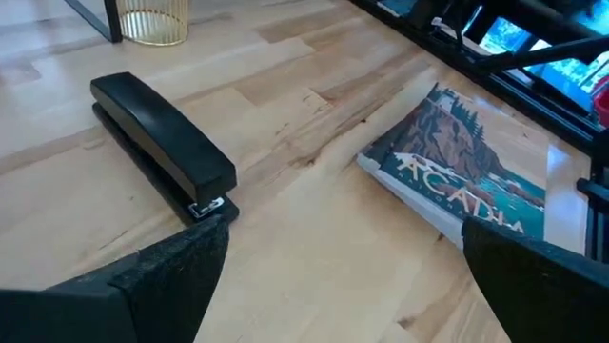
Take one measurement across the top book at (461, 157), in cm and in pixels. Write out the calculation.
Real span: about 16.8 cm
Endpoints: (408, 113), (543, 225)
Apparent span = sqrt((543 - 408)^2 + (225 - 113)^2) = 175 px
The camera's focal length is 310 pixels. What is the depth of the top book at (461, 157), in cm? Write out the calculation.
Depth = focal length * real span / apparent span = 310 * 16.8 / 175 = 29.8 cm
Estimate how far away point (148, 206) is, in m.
0.23
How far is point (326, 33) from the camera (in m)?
0.48
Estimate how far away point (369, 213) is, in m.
0.29
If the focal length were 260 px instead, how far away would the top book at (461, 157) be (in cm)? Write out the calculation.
Depth = focal length * real span / apparent span = 260 * 16.8 / 175 = 25.0 cm
